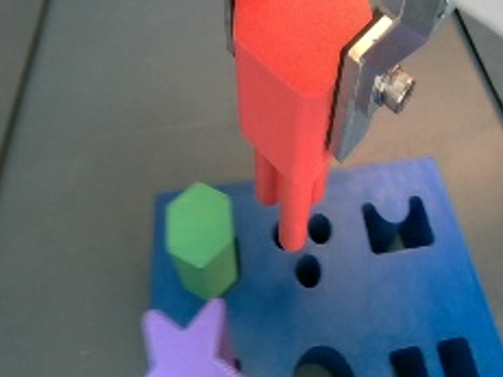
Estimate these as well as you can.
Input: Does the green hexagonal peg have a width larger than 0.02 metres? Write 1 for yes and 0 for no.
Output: 1
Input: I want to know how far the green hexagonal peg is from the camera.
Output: Approximately 0.196 metres.
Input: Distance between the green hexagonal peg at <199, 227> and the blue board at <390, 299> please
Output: Approximately 0.136 metres.
